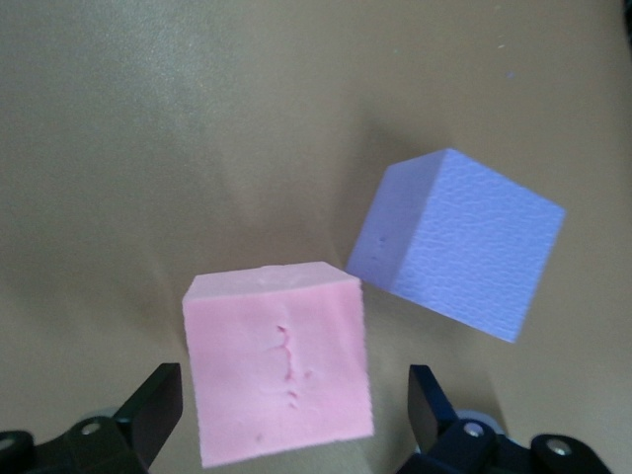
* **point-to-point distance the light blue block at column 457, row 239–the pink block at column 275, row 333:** 77 mm
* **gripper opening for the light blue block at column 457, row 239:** 81 mm
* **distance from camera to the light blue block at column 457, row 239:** 147 mm
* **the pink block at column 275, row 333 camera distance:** 134 mm
